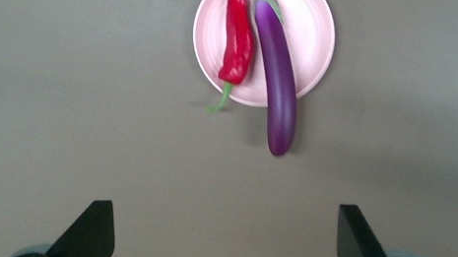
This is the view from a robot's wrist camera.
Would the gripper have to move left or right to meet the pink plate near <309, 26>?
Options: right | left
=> right
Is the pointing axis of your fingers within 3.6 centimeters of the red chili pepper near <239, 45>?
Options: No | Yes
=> No
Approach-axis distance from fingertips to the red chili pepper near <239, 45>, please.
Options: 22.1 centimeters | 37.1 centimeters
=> 37.1 centimeters
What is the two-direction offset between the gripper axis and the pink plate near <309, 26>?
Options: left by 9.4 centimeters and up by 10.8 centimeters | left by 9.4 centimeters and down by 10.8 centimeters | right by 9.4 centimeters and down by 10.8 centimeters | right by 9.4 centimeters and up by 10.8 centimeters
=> right by 9.4 centimeters and up by 10.8 centimeters
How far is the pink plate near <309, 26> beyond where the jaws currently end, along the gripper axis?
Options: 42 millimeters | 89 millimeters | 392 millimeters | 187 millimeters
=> 392 millimeters
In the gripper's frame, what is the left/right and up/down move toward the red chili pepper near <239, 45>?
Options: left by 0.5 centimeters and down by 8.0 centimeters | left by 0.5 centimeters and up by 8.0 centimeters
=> left by 0.5 centimeters and up by 8.0 centimeters
